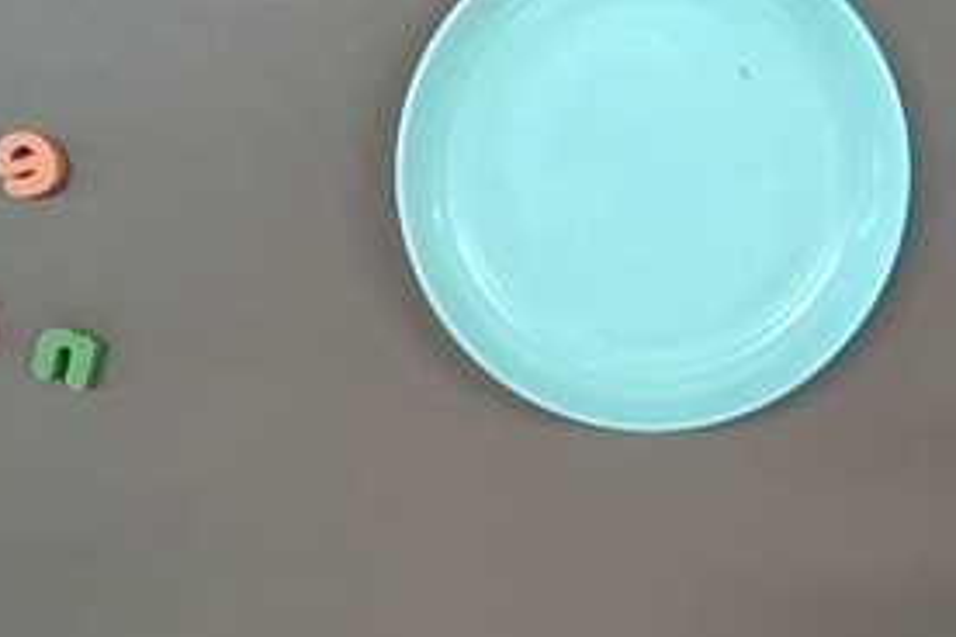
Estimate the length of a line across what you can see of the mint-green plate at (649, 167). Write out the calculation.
True size ≈ 19.8 cm
Edges: (423, 286), (881, 57)
Size in pixels = √((881 − 423)² + (286 − 57)²) = 512 px
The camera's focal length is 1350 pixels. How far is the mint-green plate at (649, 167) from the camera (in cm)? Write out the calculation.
Depth = focal length × true size / size in pixels = 1350 × 19.8 / 512 = 52.2 cm
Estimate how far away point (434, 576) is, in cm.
58.0
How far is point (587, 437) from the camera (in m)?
0.566
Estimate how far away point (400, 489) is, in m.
0.571
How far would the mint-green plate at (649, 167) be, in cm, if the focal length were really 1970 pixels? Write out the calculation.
Depth = focal length × true size / size in pixels = 1970 × 19.8 / 512 = 76.2 cm
